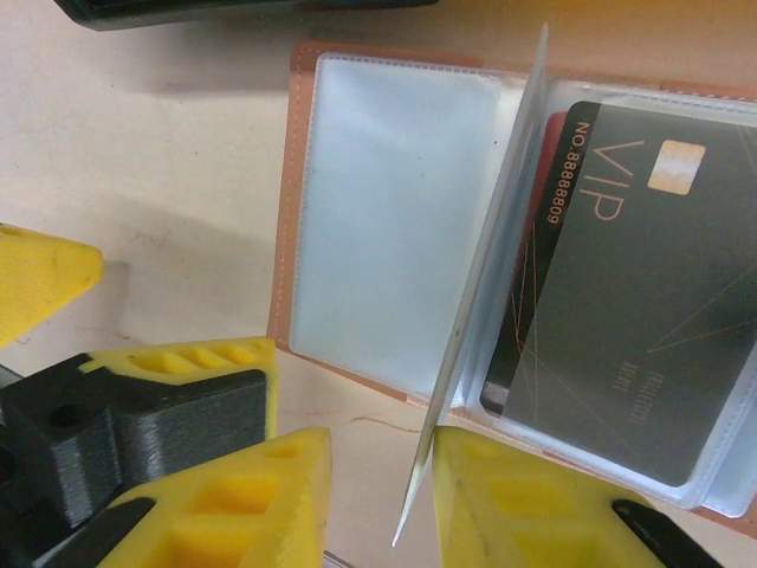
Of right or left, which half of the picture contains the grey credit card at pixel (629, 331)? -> right
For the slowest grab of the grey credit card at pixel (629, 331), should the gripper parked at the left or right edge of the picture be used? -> left
